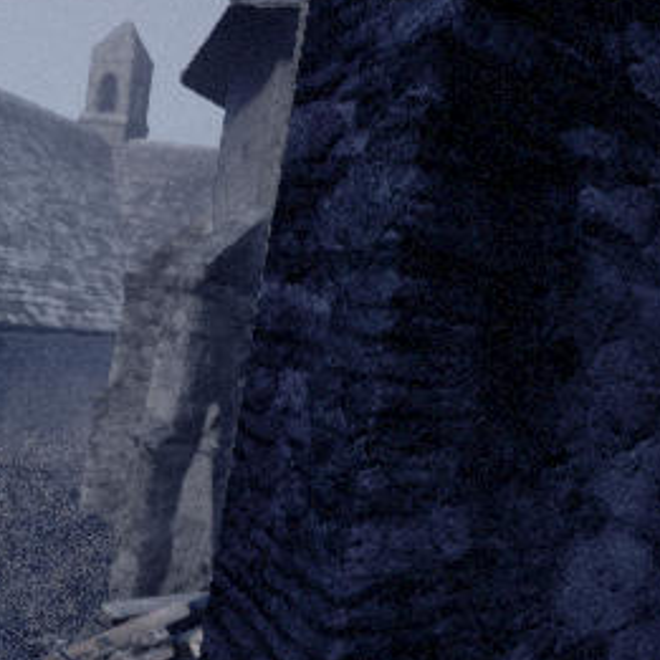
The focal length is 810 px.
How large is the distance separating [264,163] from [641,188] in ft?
28.3

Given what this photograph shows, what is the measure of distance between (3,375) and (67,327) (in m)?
1.84

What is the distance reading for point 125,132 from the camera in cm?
2982

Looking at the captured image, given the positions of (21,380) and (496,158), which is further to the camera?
(21,380)

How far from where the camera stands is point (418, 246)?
1.59 m

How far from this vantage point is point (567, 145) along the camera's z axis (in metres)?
1.78

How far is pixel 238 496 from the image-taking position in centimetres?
202

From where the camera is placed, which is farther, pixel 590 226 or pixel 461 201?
pixel 590 226

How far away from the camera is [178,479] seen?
374 inches

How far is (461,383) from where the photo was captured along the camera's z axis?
1.67m

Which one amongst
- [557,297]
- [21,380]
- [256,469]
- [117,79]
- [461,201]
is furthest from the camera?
[117,79]

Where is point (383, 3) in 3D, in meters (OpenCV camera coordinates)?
(0.13, -0.69, 1.79)

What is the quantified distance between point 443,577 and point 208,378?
810cm

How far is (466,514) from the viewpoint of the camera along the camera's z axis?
1.71 meters

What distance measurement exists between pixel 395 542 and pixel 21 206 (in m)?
21.6

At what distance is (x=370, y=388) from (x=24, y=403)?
716 inches

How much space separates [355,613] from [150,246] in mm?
23871

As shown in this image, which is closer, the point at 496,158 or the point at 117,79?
the point at 496,158

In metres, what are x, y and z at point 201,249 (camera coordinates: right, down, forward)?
(-1.43, -0.91, 9.95)

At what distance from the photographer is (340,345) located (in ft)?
5.60

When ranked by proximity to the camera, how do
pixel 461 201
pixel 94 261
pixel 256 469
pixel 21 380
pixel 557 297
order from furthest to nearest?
pixel 94 261 > pixel 21 380 > pixel 256 469 > pixel 557 297 > pixel 461 201

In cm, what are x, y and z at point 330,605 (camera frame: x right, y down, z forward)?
(1, 54, 157)

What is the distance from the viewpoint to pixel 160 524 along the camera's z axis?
9398 millimetres
